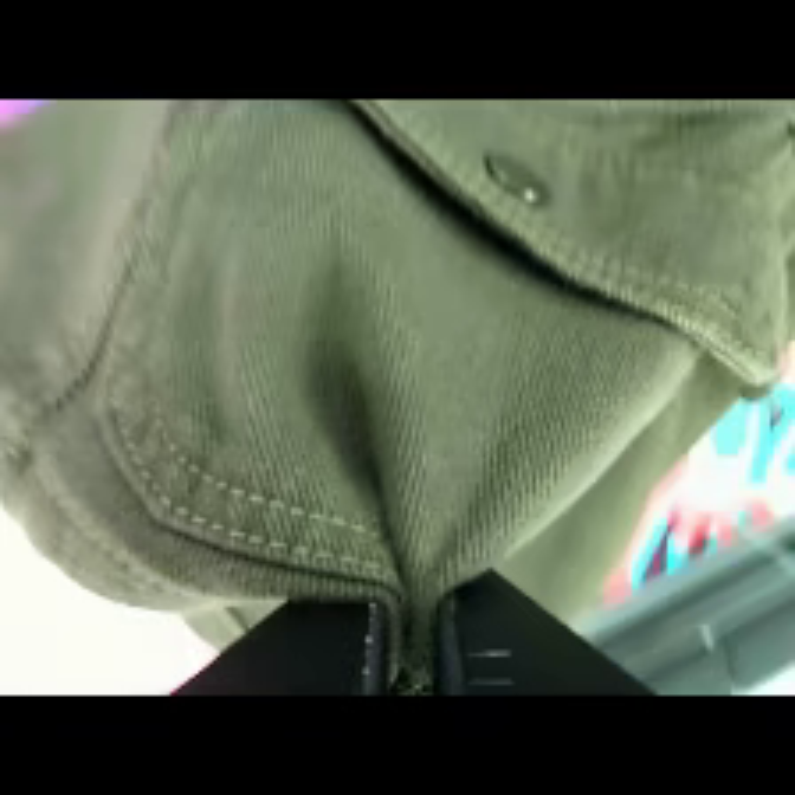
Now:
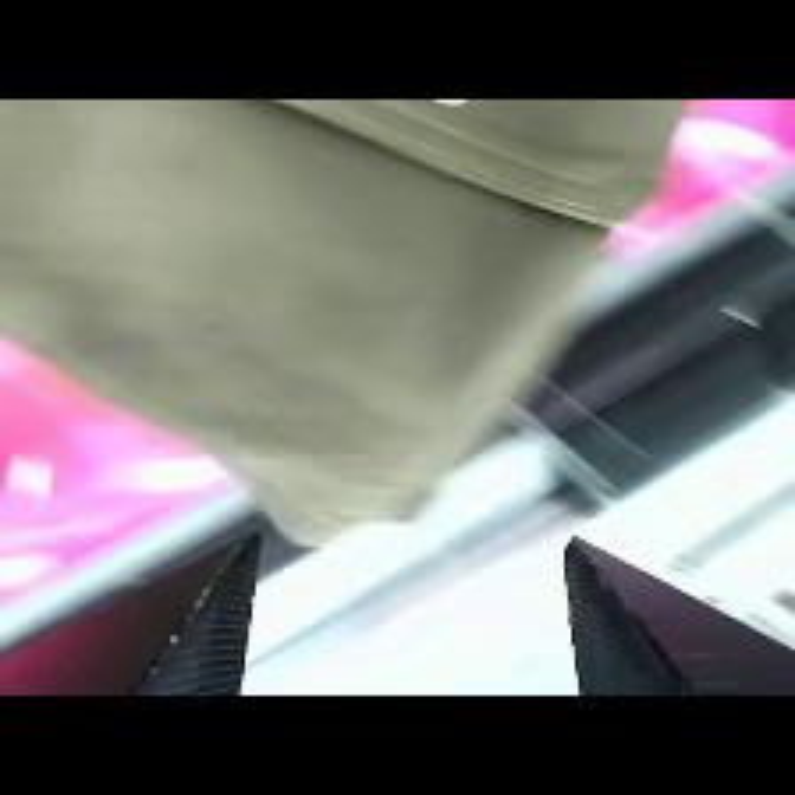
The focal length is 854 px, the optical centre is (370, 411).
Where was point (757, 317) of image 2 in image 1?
[723, 636]
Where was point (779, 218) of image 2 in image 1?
[739, 567]
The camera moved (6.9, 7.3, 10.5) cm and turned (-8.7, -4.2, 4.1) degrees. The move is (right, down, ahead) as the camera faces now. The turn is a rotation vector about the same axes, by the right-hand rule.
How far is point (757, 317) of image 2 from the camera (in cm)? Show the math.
Same point in image 1: (723, 636)
Lens distortion: small
Corrected for the turn = (723, 636) rotated by (8.7, 4.2, -4.1) degrees = (799, 479)
Parallax in y = 479 - 317 = 162 px
Pixels from centre = 479 - 411 = 68 px
Depth = (focal length * move down - pixels from centre * move ahead) / parallax = (854 * 7.3 - 68 * 10.5) / 162 = (6234.2 - 714) / 162 = 5520.2 / 162 = 34.1 cm
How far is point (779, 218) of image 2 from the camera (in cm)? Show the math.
Same point in image 1: (739, 567)
Lens distortion: small
Corrected for the turn = (739, 567) rotated by (8.7, 4.2, -4.1) degrees = (816, 409)
Parallax in y = 409 - 218 = 191 px
Pixels from centre = 409 - 411 = -2 px
Depth = (focal length * move down - pixels from centre * move ahead) / parallax = (854 * 7.3 - (-2) * 10.5) / 191 = (6234.2 - (-21)) / 191 = 6255.2 / 191 = 32.7 cm
